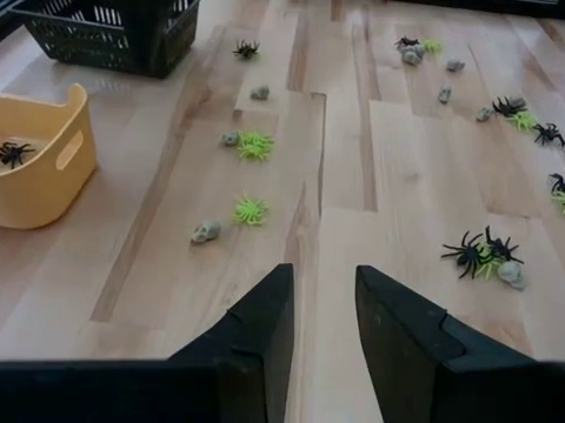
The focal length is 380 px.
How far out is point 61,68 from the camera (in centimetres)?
39.3

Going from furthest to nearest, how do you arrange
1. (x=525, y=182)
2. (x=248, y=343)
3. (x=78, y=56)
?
(x=78, y=56) → (x=525, y=182) → (x=248, y=343)

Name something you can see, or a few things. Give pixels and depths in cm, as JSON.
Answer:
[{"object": "orange tray", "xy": [54, 176], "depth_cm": 24.3}, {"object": "black spider", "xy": [11, 153], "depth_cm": 29.7}]

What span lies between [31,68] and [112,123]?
0.437 ft

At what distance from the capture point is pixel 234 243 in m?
0.262

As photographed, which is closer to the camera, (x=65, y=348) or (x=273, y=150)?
(x=65, y=348)

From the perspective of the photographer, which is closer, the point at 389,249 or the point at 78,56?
the point at 389,249

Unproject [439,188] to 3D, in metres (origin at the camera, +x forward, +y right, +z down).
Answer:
(0.309, 0.129, -0.019)

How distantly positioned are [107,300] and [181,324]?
4.9 cm

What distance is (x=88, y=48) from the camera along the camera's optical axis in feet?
1.229

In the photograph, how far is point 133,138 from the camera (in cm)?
32.8

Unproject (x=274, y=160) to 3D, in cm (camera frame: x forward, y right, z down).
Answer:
(32.0, -0.6, -4.3)

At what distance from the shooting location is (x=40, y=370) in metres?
0.035

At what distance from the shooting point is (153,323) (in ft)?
0.726

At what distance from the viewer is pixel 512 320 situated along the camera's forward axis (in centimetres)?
23.4

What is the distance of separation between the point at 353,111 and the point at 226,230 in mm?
189

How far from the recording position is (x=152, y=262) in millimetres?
249

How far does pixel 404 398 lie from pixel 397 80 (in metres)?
0.403
